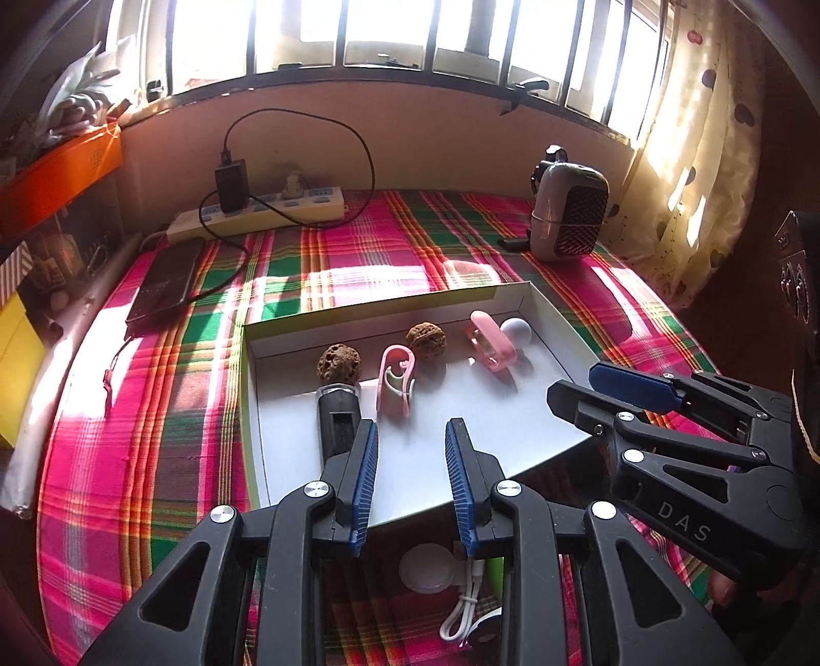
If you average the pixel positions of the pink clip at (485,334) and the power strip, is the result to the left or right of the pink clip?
Left

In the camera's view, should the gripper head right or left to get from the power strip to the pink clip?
Right

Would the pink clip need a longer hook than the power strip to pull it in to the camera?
No

